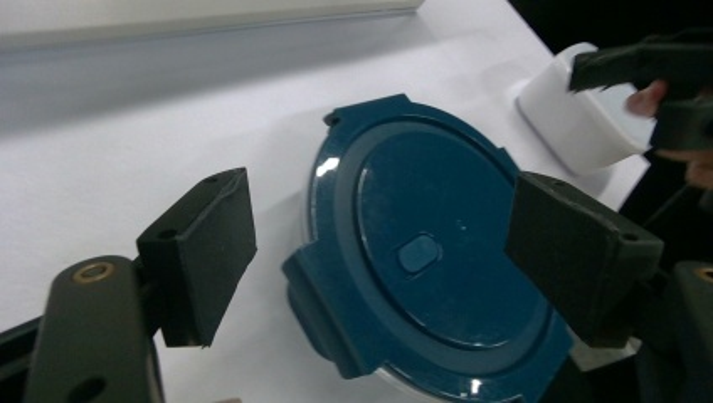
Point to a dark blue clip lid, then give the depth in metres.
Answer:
(429, 244), 0.154 metres

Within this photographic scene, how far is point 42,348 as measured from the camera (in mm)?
51

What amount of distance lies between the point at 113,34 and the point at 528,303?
0.255 metres

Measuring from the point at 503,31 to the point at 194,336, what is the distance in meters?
0.517

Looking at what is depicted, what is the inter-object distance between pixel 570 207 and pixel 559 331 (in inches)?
4.31

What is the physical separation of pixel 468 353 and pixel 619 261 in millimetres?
83

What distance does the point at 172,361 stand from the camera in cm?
15.1

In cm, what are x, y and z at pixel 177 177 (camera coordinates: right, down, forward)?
(-9.2, -1.2, 18.9)

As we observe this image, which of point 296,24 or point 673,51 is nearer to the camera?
point 673,51

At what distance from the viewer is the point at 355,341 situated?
12.2 cm

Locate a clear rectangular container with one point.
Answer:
[570, 123]

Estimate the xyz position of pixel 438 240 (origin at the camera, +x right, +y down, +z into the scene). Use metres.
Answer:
(0.036, 0.017, 0.157)

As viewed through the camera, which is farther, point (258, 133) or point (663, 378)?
point (258, 133)

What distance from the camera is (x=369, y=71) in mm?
303

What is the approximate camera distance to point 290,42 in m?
0.273

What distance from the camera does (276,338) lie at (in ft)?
0.577

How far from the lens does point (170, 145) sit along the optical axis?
0.195 m

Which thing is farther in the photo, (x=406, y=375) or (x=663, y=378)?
(x=406, y=375)

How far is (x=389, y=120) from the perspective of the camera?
0.180 m
